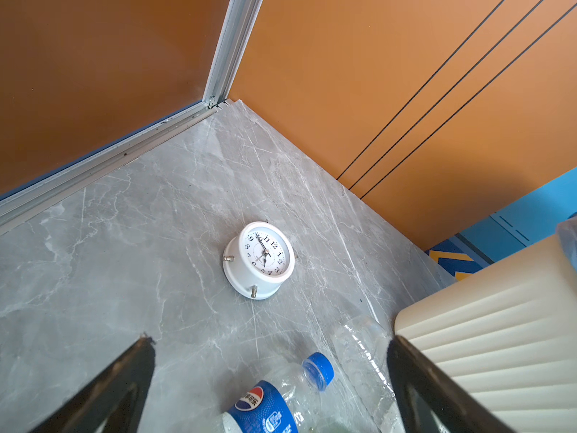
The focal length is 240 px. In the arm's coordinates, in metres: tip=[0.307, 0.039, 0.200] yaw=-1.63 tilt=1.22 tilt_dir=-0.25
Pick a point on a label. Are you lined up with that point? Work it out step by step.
Label: pixel (260, 412)
Where the gripper would land if lowered vertically: (170, 400)
Error right in the image: about 0.063 m
Error up in the image: about -0.009 m
Image right, in the arm's axes = (cos(yaw), sin(yaw)) = (cos(-1.63), sin(-1.63)) = (-0.059, -0.998)
Image up, in the arm's axes = (-sin(yaw), cos(yaw)) = (0.998, -0.059)
Move = error right * image right + error up * image up = 0.063 * (-0.059, -0.998) + (-0.009) * (0.998, -0.059) = (-0.013, -0.062) m
Goal = tip + move = (0.307, 0.039) + (-0.013, -0.062) = (0.294, -0.023) m
Length of the move = sqrt((-0.013)^2 + (-0.062)^2) = 0.063 m
Lined up (within 0.02 m)? 0.063 >= 0.02, so no
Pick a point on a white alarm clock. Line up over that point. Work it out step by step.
White alarm clock: pixel (257, 254)
Where the gripper would land if lowered vertically: (170, 400)
Error right in the image: about 0.062 m
Error up in the image: about 0.138 m
Image right, in the arm's axes = (cos(yaw), sin(yaw)) = (cos(-1.63), sin(-1.63)) = (-0.059, -0.998)
Image up, in the arm's axes = (-sin(yaw), cos(yaw)) = (0.998, -0.059)
Move = error right * image right + error up * image up = 0.062 * (-0.059, -0.998) + 0.138 * (0.998, -0.059) = (0.134, -0.070) m
Goal = tip + move = (0.307, 0.039) + (0.134, -0.070) = (0.441, -0.031) m
Length of the move = sqrt(0.134^2 + (-0.070)^2) = 0.151 m
Lined up before the move (within 0.02 m)? 0.151 >= 0.02, so no
